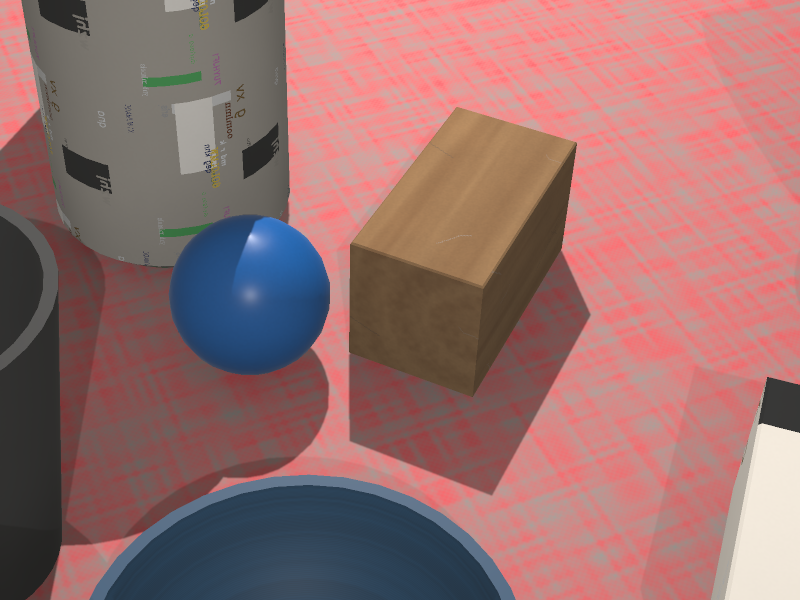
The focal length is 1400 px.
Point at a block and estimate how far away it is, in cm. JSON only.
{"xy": [459, 249], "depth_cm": 36.0}
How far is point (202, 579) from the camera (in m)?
0.314
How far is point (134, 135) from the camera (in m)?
0.372
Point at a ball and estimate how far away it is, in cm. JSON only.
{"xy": [249, 294], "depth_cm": 35.2}
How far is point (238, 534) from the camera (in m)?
0.317
